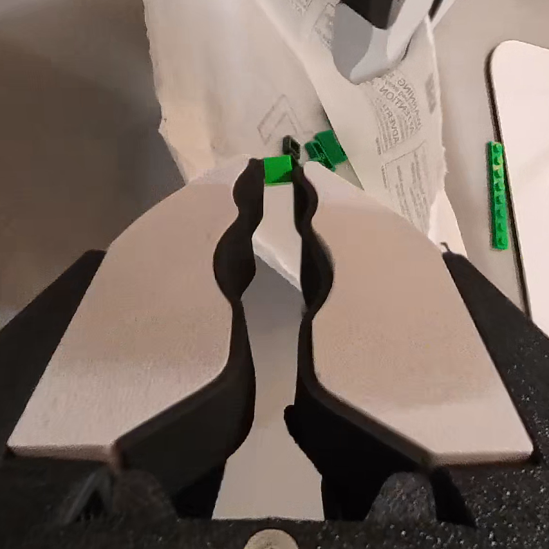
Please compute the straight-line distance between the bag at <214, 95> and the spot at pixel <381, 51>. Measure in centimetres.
~6.2 centimetres.
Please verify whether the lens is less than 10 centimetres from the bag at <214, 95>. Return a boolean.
False
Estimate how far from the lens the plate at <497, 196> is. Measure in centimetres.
~29.0 centimetres.
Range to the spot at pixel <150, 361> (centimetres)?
~7.6 centimetres.
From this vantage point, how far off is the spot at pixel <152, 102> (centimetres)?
~21.4 centimetres.
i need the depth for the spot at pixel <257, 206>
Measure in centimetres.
~12.5 centimetres.
